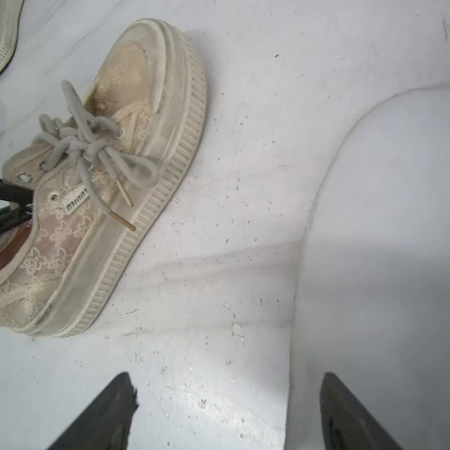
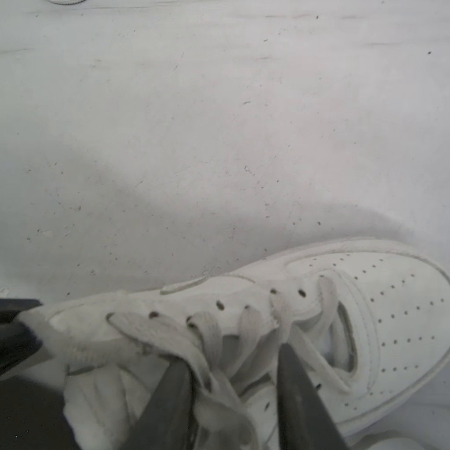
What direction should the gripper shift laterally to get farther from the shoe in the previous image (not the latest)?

right

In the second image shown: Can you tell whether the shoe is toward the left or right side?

right

